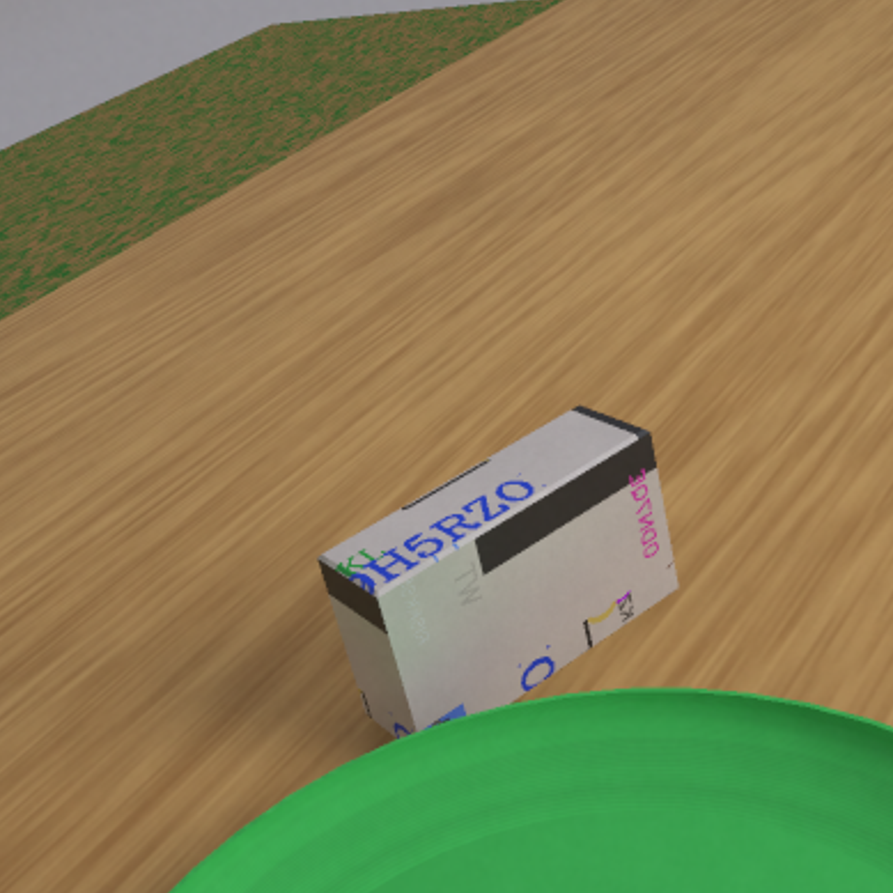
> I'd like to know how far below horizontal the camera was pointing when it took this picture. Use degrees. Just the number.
28
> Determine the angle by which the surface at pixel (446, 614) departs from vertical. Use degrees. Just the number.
0
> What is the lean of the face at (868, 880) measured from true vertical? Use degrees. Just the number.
90
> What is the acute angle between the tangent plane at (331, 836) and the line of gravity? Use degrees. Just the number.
62
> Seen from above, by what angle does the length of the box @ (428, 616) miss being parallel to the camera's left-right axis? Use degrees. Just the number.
37
